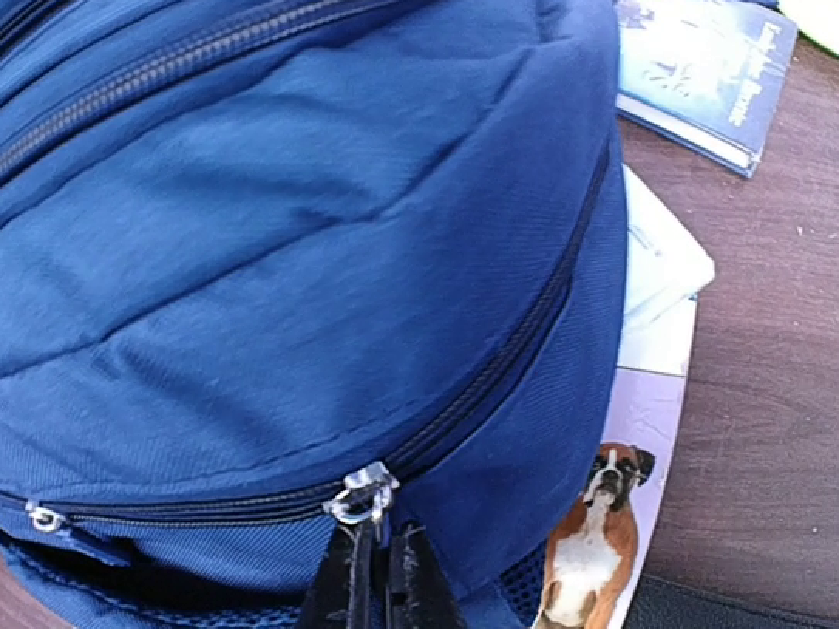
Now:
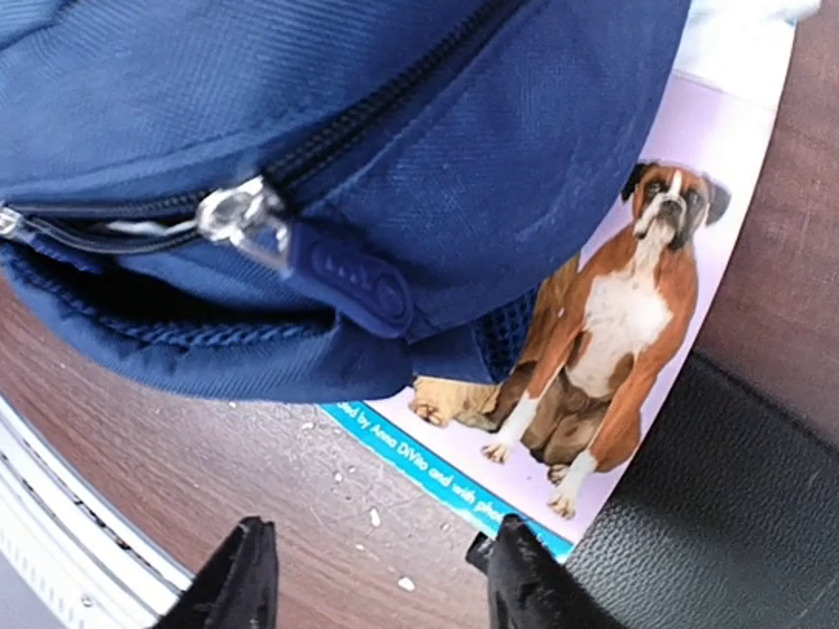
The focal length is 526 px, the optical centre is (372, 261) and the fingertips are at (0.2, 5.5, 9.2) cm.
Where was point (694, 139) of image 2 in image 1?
[624, 417]
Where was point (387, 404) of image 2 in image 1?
out of view
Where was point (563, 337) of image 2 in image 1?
[544, 587]
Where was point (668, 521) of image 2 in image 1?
out of view
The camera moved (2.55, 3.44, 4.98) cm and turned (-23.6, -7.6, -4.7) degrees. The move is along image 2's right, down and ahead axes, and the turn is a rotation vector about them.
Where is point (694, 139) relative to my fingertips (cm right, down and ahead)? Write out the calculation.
In image 1: (624, 417)
Lens distortion: too large to triangulate
Depth by eye ~ 14.5 cm
Right of the camera ~ 10.4 cm
Down from the camera ~ -3.9 cm
Offset = (right, down, depth) - fingertips = (10.4, -3.9, 14.5) - (0.2, 5.5, 9.2) = (10.2, -9.4, 5.3) cm
Between the fingers? no
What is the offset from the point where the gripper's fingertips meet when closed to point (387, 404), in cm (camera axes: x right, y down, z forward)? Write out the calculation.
In image 1: out of view, so can't triangulate
Depth by eye ~ 17.2 cm
Right of the camera = (x - centre x) * depth / focal length = (387 - 372) * 17.2 / 526 = 0.5 cm
Down from the camera = (y - centre y) * depth / focal length = (404 - 261) * 17.2 / 526 = 4.7 cm
Offset = (right, down, depth) - fingertips = (0.5, 4.7, 17.2) - (0.2, 5.5, 9.2) = (0.3, -0.8, 8.0) cm
Between the fingers? no
